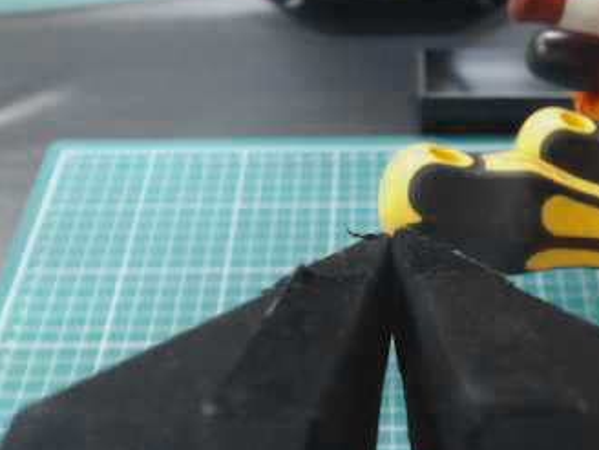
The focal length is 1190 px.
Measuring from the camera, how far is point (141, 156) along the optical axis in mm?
612

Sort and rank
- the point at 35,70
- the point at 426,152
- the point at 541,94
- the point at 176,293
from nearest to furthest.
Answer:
1. the point at 426,152
2. the point at 176,293
3. the point at 541,94
4. the point at 35,70

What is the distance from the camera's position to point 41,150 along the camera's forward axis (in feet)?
2.039

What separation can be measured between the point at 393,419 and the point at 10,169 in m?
0.257

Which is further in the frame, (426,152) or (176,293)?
(176,293)

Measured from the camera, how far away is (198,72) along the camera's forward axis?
0.673m

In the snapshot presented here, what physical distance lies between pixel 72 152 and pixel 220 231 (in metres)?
0.105

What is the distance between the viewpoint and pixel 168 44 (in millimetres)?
697

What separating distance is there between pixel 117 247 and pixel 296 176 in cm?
9.6

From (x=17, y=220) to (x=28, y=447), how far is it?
51.7 cm

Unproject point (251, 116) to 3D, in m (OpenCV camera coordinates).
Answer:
(-0.026, -0.058, 0.636)

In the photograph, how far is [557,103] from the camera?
1.977ft

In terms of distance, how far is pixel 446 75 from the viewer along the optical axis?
0.644 m

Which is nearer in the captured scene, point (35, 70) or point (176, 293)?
point (176, 293)

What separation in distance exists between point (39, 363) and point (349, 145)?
0.199m

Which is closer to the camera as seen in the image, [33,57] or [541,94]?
[541,94]

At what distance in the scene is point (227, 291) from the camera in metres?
0.528

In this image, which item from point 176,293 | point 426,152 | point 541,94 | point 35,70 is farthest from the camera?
point 35,70

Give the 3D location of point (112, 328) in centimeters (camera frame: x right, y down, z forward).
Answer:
(-8.0, 4.4, 51.4)

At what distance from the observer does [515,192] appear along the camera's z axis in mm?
289

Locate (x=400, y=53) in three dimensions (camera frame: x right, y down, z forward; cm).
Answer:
(5.8, -9.8, 67.7)

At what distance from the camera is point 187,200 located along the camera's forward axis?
0.581 meters
